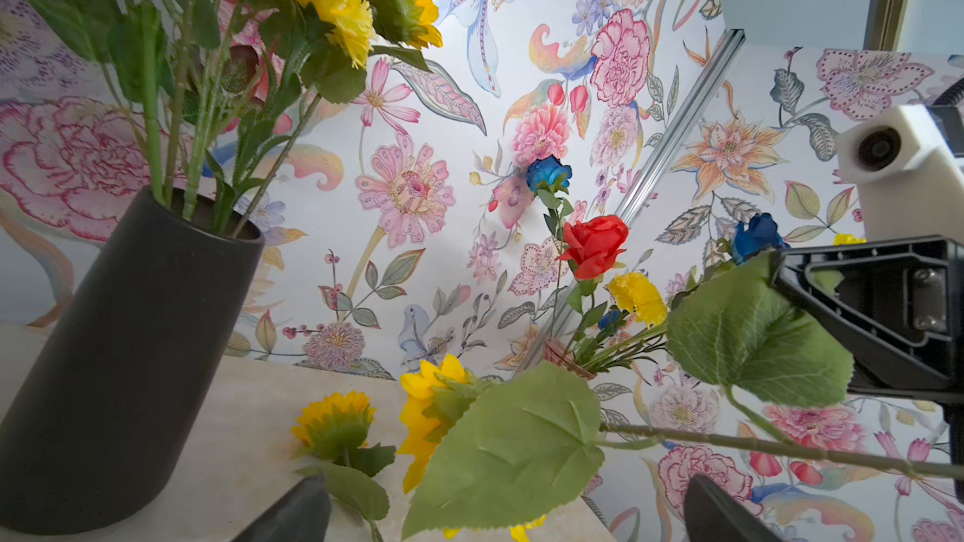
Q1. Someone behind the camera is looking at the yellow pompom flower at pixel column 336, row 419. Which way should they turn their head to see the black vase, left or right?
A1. Left

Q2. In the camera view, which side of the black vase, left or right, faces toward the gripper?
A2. Right

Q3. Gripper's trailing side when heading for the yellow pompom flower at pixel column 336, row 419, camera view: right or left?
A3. Right

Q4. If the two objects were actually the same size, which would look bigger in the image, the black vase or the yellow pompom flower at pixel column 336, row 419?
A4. The black vase

